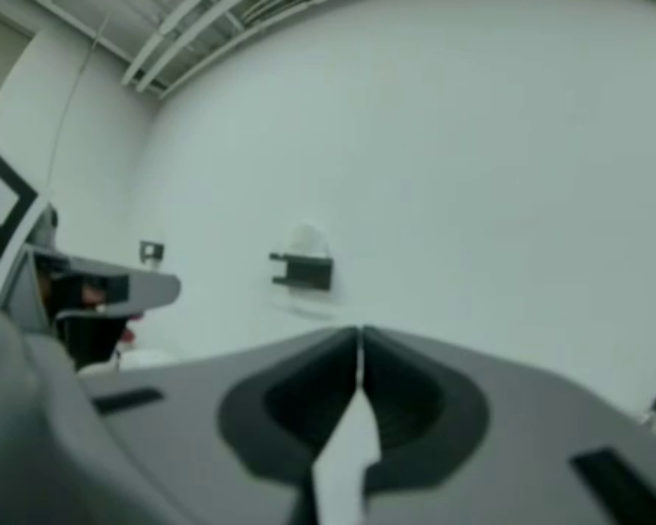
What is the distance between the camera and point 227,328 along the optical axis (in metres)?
0.875

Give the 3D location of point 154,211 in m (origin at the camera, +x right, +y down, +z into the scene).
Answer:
(-1.242, -0.304, 1.365)

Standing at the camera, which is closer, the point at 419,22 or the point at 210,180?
the point at 419,22

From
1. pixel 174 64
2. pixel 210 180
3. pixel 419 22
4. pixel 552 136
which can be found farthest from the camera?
pixel 174 64

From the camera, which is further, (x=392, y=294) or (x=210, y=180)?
(x=210, y=180)

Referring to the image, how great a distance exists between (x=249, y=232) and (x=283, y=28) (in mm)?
1325

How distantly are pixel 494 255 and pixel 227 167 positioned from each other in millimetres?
1106

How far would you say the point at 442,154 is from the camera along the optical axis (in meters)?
0.506

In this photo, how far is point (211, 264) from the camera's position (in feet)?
3.113

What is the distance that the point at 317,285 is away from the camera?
0.674m

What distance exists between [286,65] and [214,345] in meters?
1.358

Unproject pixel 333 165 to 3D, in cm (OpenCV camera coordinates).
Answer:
(1.4, -31.2, 67.3)

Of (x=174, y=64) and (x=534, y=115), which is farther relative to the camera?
(x=174, y=64)

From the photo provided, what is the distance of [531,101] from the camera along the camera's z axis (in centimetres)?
36.5

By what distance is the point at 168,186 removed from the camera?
1.281 m

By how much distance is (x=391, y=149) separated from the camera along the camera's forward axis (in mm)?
580

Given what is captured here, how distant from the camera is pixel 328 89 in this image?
0.707 meters

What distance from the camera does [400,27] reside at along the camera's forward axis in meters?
0.563

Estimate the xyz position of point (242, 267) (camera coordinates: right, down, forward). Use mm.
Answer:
(-328, 25, 847)

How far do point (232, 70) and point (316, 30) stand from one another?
688mm

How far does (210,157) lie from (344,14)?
106.0 centimetres

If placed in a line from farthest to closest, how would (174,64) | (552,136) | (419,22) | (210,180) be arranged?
(174,64)
(210,180)
(419,22)
(552,136)

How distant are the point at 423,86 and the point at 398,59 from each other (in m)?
0.184
